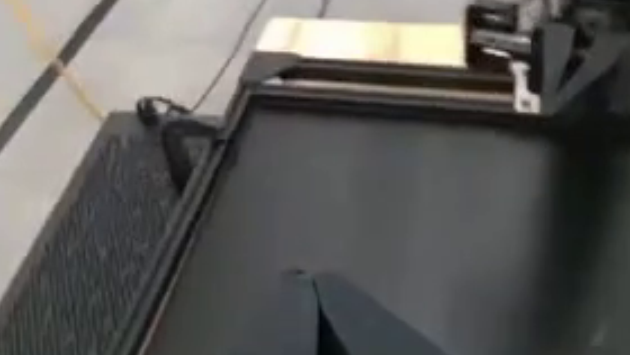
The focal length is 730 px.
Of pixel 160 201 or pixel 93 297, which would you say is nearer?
pixel 93 297

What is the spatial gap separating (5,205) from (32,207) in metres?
0.088

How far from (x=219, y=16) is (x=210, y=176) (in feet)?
6.449

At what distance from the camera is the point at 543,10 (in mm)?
550

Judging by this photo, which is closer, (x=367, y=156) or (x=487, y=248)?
(x=487, y=248)

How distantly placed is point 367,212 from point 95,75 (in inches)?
75.70

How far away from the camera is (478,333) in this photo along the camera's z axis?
58.9 cm

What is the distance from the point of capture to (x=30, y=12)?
2758 millimetres

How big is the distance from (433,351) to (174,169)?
2.402 ft

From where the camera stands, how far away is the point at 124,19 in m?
2.638

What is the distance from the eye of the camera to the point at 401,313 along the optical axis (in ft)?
1.999

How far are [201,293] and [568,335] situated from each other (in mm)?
304

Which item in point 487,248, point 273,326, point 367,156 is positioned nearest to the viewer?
point 273,326

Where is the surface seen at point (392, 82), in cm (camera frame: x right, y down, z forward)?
(8.3, -10.5, 81.0)

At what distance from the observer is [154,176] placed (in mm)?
831

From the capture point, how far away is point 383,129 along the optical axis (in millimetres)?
774

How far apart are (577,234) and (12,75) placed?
2244 mm

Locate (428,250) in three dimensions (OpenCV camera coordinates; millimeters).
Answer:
(98, 65, 653)

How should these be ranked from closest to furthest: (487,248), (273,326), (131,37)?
(273,326) → (487,248) → (131,37)

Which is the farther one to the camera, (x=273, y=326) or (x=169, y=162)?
(x=169, y=162)

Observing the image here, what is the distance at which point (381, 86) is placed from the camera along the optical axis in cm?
80.7

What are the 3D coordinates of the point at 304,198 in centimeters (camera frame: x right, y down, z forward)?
(-1.2, 2.1, 71.3)

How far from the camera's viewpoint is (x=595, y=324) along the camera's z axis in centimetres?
58.7
